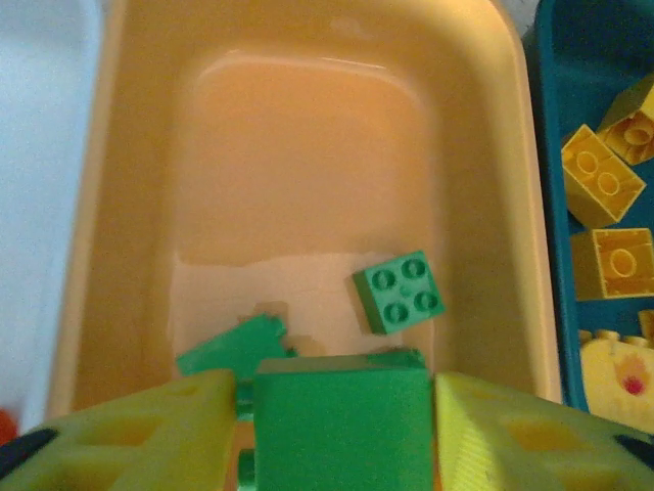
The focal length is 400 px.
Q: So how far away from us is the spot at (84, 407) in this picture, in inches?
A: 4.7 inches
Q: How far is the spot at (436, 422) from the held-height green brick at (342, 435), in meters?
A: 0.021 meters
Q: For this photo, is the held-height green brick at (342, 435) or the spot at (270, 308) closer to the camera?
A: The held-height green brick at (342, 435)
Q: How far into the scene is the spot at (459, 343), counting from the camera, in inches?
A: 7.6 inches
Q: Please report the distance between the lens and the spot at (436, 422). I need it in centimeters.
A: 8.6 centimeters
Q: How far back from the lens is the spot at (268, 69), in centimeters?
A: 21.3 centimeters
